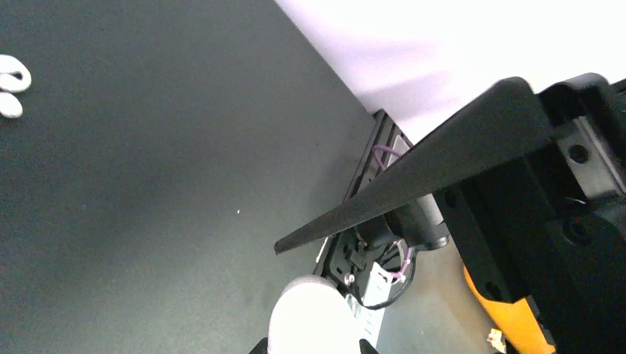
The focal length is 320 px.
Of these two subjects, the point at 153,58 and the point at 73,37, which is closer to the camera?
the point at 73,37

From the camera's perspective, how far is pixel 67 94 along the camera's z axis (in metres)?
0.28

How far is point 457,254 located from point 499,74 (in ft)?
1.18

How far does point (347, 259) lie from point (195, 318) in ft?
0.68

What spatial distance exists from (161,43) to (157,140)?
5.05 inches

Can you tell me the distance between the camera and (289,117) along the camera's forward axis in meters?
0.47

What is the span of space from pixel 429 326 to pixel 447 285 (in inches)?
4.49

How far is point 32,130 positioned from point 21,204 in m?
0.06

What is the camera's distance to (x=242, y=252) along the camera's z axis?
0.34 metres

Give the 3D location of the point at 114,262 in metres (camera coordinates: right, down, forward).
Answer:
(-0.163, 0.067, 0.257)

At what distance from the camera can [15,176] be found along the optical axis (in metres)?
0.23

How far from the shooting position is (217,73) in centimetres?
40.8

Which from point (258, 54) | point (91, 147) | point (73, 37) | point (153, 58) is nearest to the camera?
point (91, 147)

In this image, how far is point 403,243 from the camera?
1.794ft

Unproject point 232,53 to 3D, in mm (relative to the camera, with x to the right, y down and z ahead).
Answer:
(-114, -174, 441)

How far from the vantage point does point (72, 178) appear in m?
0.26

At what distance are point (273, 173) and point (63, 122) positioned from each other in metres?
0.22

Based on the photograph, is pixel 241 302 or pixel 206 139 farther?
pixel 206 139

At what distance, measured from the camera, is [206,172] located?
0.34m

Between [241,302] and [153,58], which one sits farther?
[153,58]

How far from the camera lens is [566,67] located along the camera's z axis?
1.713ft

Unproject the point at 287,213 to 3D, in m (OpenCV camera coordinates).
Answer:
(-0.035, 0.042, 0.401)

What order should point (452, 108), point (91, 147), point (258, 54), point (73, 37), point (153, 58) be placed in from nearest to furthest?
1. point (91, 147)
2. point (73, 37)
3. point (153, 58)
4. point (258, 54)
5. point (452, 108)
